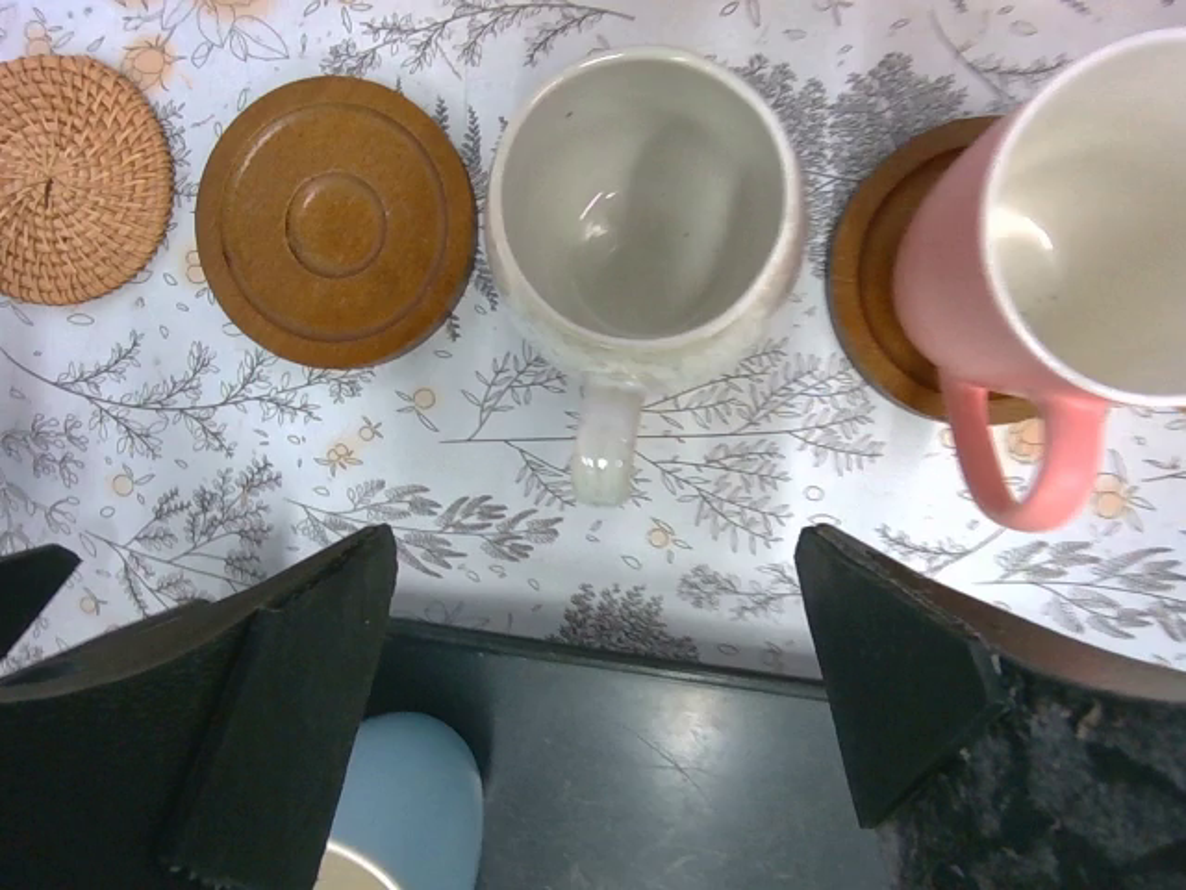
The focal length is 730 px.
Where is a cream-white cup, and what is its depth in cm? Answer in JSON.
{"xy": [645, 195], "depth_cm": 25.6}
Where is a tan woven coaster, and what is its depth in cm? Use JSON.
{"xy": [75, 177], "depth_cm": 28.4}
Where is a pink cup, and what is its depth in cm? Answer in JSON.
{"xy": [1085, 241], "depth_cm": 23.6}
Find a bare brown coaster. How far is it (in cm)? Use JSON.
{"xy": [334, 219], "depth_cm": 27.9}
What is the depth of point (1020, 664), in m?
0.077
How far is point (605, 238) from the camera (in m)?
0.267
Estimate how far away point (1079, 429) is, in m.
0.175
